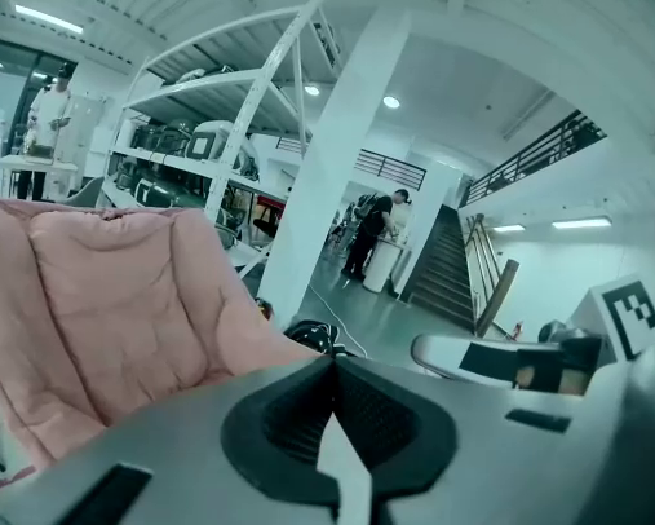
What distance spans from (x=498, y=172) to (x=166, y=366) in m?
6.753

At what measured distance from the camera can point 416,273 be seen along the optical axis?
2.746 metres

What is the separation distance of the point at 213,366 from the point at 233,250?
2.608 ft

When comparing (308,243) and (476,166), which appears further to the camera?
(476,166)

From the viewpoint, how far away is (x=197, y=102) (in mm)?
916

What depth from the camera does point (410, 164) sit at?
612.8 cm

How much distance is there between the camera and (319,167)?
100.4 centimetres

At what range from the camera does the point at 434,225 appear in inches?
104.02

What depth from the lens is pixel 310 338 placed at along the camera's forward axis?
3.545 ft

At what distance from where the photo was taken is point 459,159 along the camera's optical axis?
5.689m

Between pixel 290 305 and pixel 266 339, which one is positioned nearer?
pixel 266 339

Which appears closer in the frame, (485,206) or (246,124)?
(246,124)

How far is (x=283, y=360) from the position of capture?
1.732 ft

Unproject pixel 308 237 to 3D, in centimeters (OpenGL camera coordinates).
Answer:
(-11.2, 14.5, -110.9)

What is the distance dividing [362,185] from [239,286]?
6.883 m

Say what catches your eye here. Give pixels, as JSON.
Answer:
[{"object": "pink chair", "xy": [98, 305]}]

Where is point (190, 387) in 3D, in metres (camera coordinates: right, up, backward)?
(-0.403, -0.367, -0.448)

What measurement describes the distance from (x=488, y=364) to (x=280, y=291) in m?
1.099
